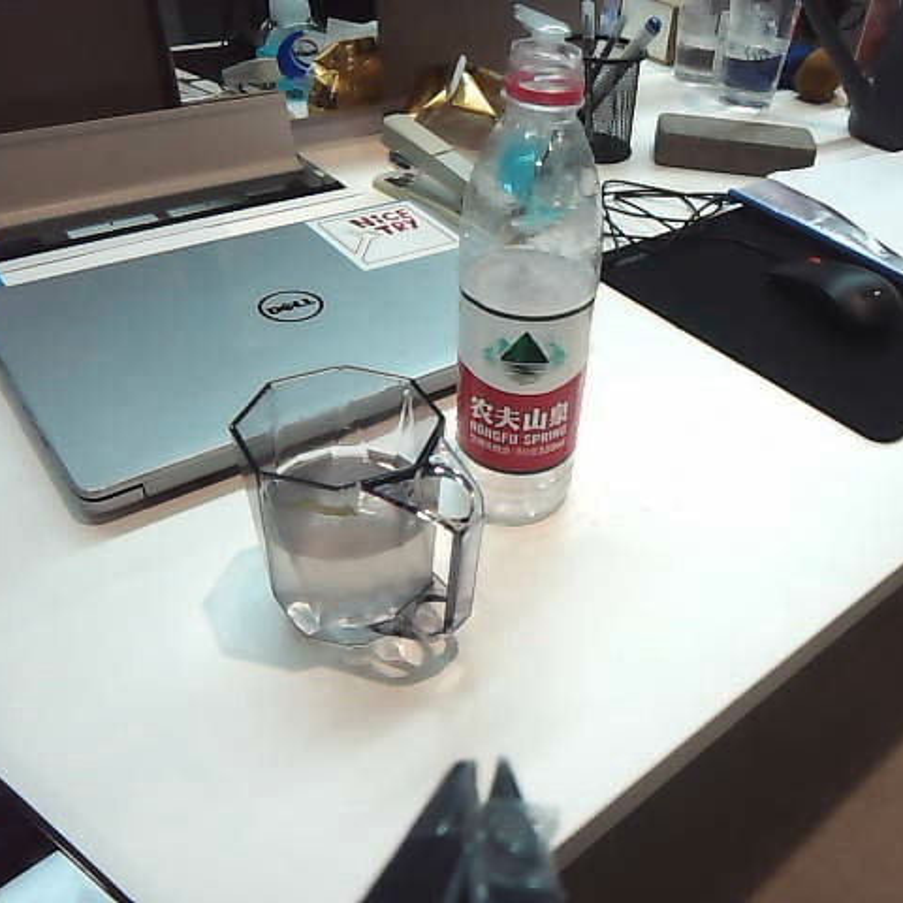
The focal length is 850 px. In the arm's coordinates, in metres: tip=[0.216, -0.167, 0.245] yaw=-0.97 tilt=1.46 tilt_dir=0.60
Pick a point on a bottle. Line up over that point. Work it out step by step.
Bottle: at (531, 207)
Spot straight below the gripper: below the image
Error right in the image ≈ -0.006 m
Error up in the image ≈ 0.279 m
Image right, in the arm's axes = (cos(yaw), sin(yaw)) = (cos(-0.97), sin(-0.97)) = (0.565, -0.825)
Image up, in the arm's axes = (-sin(yaw), cos(yaw)) = (0.825, 0.565)
Move = error right · image right + error up · image up = -0.006 · (0.565, -0.825) + 0.279 · (0.825, 0.565) = (0.227, 0.163) m
Goal = tip + move = (0.216, -0.167) + (0.227, 0.163) = (0.443, -0.004) m
Length of the move = √(0.227² + 0.163²) = 0.279 m
Lined up before moving (within 0.02 m)? 0.279 ≥ 0.02, so no
